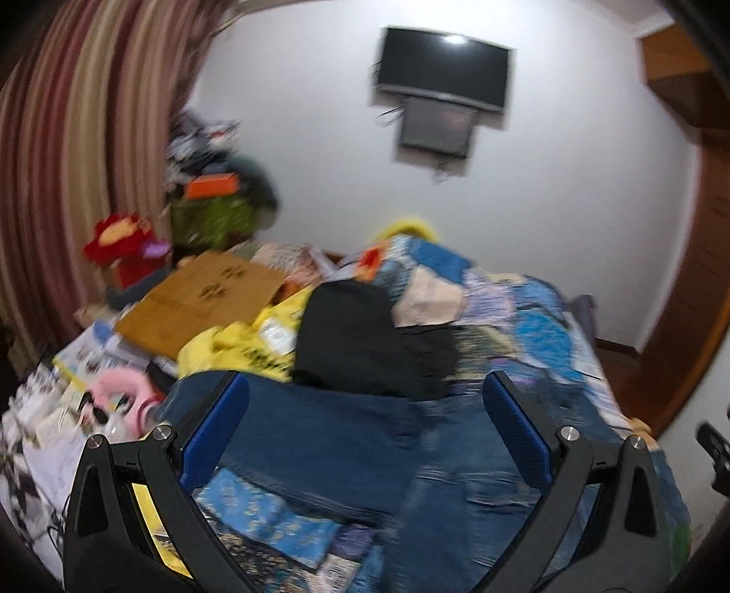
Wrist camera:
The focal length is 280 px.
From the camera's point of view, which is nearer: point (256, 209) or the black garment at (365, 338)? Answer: It looks like the black garment at (365, 338) is nearer.
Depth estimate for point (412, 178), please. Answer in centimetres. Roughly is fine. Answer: Close to 146 centimetres.
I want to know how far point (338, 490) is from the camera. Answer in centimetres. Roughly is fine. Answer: 27 centimetres.
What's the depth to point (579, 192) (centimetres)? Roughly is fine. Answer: It's about 123 centimetres away.
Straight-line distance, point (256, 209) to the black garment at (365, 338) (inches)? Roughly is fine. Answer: approx 61 inches
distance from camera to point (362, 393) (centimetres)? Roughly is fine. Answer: About 37 centimetres from the camera.
